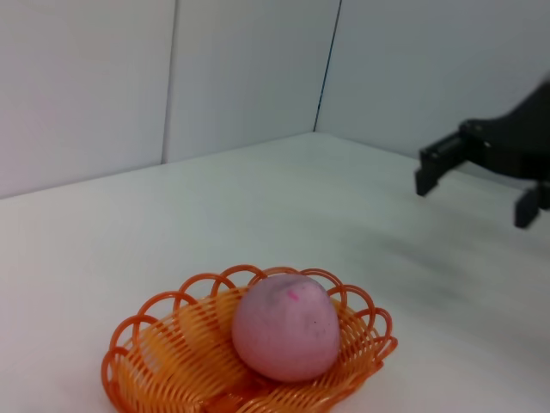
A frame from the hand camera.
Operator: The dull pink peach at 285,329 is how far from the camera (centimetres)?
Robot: Roughly 28.4 centimetres
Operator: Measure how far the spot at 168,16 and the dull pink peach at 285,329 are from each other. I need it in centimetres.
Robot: Roughly 39.3 centimetres
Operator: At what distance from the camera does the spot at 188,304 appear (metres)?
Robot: Roughly 0.309 metres
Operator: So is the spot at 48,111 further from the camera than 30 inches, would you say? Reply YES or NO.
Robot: NO
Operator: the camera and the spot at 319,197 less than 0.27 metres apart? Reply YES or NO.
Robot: NO
